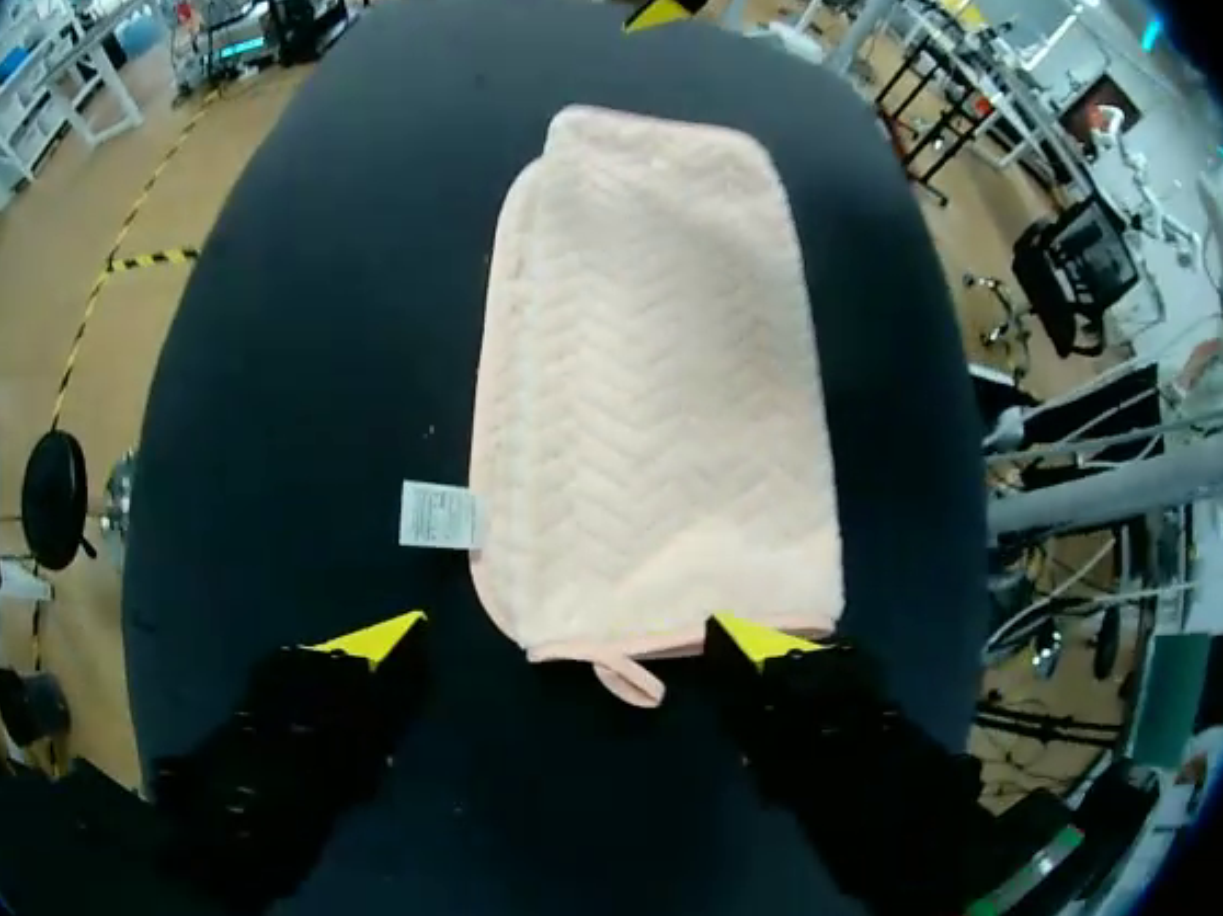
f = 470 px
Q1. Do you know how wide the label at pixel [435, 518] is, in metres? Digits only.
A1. 0.037

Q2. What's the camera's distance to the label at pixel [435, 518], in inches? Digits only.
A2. 8.6

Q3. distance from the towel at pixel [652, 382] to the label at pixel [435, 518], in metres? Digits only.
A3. 0.132

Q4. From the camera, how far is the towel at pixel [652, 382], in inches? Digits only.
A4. 9.6

